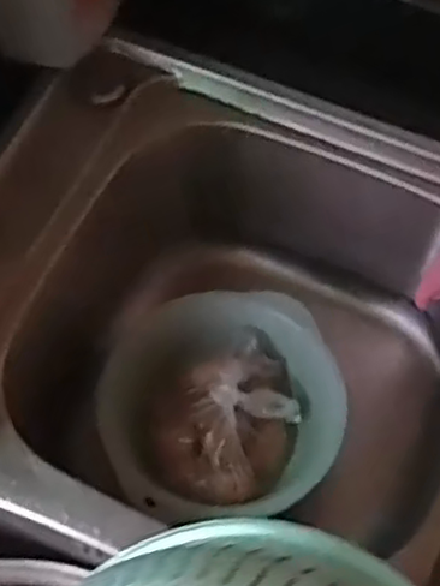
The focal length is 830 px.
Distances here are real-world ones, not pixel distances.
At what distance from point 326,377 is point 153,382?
142 millimetres

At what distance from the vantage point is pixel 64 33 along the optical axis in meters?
0.643

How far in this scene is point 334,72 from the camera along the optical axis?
0.744m

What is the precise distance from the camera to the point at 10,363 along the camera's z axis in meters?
0.571

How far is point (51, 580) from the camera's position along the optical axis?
557 millimetres

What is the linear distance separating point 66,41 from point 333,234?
26.9cm

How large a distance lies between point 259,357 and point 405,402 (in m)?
0.141

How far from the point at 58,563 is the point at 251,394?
21.8 cm

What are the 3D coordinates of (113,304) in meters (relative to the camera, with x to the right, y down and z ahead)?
(-0.088, 0.011, 0.685)

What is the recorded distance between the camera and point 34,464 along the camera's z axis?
53.1cm

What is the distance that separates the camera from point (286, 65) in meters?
0.761

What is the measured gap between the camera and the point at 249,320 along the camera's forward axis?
69.2 centimetres

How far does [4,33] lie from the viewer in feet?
2.105

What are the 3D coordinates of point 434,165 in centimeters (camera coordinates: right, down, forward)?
(16.2, -9.4, 64.3)

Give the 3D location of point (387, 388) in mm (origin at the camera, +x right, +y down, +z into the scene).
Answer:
(151, 87, 740)

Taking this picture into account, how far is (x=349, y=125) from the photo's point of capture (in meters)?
0.658

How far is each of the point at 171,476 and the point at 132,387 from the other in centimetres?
7.9
